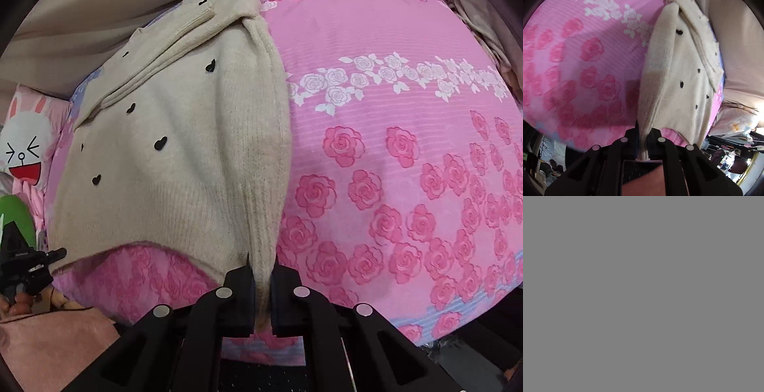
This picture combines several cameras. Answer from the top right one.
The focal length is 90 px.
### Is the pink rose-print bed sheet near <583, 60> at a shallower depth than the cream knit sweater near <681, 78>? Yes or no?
Yes.

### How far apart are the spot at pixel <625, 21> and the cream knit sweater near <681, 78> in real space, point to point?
From the spot at pixel <625, 21> to the cream knit sweater near <681, 78> it is 16.3 cm.

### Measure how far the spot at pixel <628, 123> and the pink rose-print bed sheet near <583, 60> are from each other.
The vector from the spot at pixel <628, 123> to the pink rose-print bed sheet near <583, 60> has a length of 12.4 cm.

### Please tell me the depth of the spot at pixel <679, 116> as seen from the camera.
Seen from the camera, the spot at pixel <679, 116> lies at a depth of 22.3 cm.

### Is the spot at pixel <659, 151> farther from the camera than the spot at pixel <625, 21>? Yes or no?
No.

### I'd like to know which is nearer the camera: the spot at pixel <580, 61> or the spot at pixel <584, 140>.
Between the spot at pixel <584, 140> and the spot at pixel <580, 61>, the nearer to the camera turns out to be the spot at pixel <580, 61>.

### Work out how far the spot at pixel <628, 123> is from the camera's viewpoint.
The camera is separated from the spot at pixel <628, 123> by 16.0 cm.

